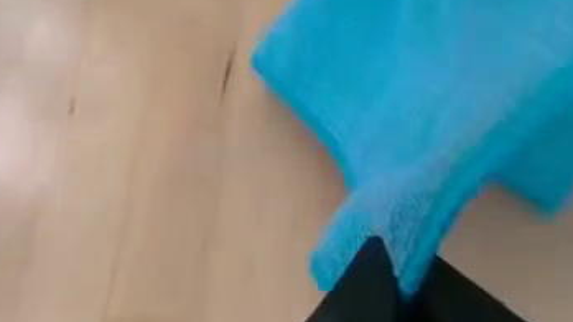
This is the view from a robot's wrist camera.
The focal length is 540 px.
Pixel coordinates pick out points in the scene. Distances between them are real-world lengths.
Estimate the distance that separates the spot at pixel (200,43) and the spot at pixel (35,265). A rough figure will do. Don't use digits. five inches
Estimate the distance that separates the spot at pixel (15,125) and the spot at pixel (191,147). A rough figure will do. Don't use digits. four inches
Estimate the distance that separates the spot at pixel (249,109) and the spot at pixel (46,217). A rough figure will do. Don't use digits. four inches
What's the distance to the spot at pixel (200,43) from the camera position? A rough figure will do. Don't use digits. twelve inches
